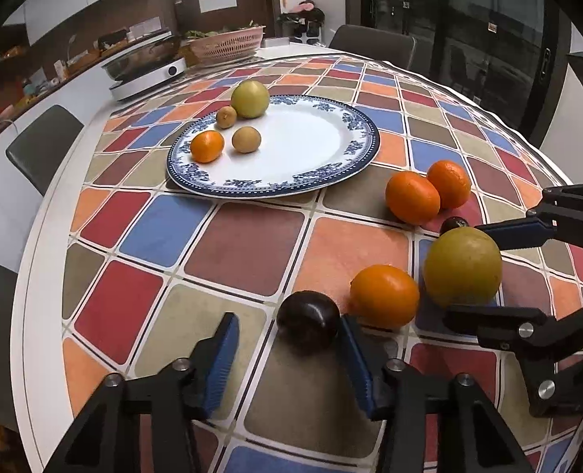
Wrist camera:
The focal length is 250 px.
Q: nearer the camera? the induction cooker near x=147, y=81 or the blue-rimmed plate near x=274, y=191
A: the blue-rimmed plate
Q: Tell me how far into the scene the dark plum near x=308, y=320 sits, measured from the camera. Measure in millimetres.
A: 105 mm
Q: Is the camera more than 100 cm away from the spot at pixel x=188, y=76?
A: no
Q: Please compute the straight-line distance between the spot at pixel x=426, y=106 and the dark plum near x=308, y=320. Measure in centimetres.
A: 40.3 cm
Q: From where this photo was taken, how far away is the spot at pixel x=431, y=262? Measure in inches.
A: 4.5 in
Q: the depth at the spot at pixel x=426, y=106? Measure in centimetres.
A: 32.3 cm
